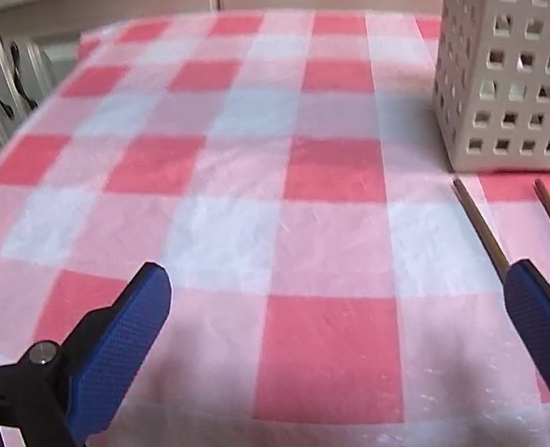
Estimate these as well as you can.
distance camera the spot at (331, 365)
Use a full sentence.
Relative to the camera, the spot at (331, 365) sits at a depth of 6.1 inches.
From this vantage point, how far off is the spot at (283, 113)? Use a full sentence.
The distance from the camera to the spot at (283, 113) is 10.9 inches.
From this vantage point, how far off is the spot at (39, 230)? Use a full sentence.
The spot at (39, 230) lies at roughly 8.6 inches from the camera.
